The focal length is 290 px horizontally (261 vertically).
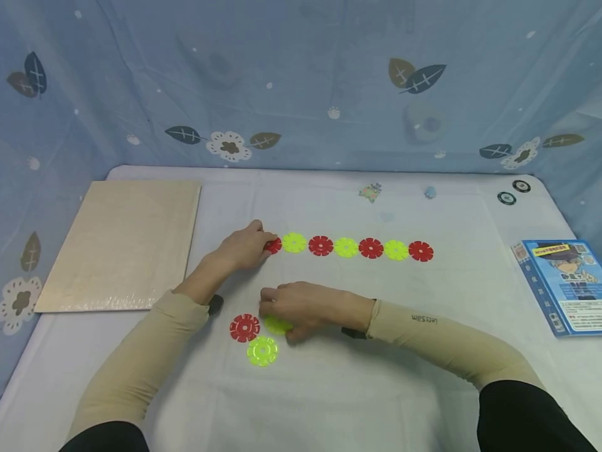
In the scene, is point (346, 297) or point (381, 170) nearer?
point (346, 297)

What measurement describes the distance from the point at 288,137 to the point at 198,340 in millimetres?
429

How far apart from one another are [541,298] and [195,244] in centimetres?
63.5

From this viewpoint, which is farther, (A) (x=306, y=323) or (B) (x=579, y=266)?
(B) (x=579, y=266)

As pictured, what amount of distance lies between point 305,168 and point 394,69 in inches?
11.08

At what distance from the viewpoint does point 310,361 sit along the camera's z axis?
45.1cm

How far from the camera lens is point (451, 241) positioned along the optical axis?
0.58 meters

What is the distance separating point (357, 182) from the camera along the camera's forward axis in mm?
659

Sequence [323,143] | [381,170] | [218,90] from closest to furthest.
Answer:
[218,90] < [323,143] < [381,170]

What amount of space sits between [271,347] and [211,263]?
178 millimetres

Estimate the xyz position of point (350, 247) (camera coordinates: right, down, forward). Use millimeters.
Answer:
(96, 46, 568)

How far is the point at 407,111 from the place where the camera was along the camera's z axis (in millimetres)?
504

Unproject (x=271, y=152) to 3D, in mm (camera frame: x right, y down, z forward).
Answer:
(-62, -172, 621)

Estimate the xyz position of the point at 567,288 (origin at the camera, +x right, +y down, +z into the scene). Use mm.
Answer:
(459, 120, 500)

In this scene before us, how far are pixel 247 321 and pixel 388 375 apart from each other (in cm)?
23.9

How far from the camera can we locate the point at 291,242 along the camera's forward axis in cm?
57.0

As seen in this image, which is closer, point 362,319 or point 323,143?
point 362,319

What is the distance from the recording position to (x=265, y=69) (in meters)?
0.46

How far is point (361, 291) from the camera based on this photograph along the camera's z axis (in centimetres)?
52.6

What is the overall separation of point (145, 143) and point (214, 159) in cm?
13.8

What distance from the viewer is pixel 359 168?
2.169ft

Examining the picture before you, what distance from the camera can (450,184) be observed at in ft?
2.20

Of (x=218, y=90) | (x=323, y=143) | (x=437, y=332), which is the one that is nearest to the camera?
(x=437, y=332)
